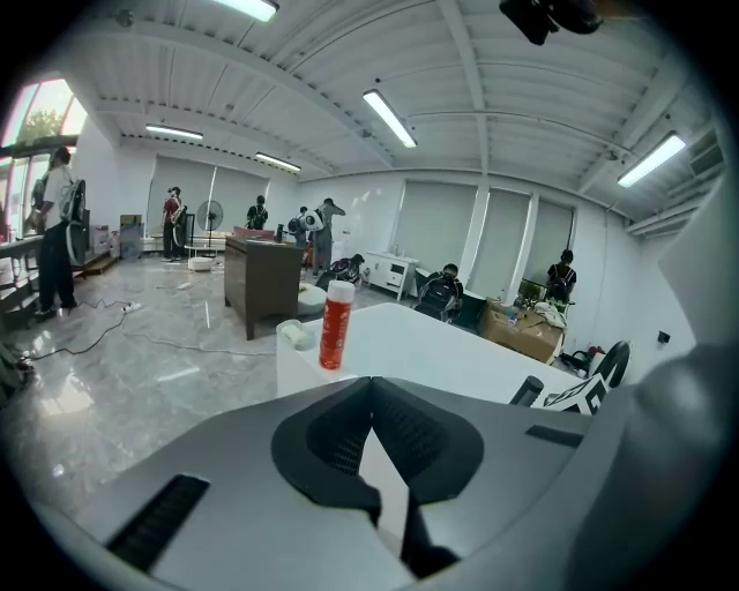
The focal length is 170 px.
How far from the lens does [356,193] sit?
4.834m

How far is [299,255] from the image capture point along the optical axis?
5.013ft

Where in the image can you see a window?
(32, 116)

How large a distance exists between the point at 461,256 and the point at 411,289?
4.513 feet

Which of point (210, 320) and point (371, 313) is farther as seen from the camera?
point (210, 320)

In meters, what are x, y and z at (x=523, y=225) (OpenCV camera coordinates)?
(3.233, -1.437, 2.962)

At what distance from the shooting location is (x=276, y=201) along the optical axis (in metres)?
5.364

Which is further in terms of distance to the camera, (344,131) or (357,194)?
(357,194)

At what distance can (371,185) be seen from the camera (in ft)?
15.027

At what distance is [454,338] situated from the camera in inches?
35.51

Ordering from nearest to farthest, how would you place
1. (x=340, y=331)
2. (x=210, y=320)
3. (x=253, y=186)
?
(x=340, y=331) → (x=210, y=320) → (x=253, y=186)

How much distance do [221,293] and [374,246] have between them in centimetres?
367.7

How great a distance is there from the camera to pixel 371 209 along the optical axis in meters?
4.657

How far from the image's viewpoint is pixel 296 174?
18.093ft

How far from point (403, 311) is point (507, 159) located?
12.855 ft

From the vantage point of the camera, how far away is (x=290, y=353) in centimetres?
50.3

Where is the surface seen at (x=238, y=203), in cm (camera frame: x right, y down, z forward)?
(-433.9, -284.8, 445.6)

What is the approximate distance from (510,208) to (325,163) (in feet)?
17.258
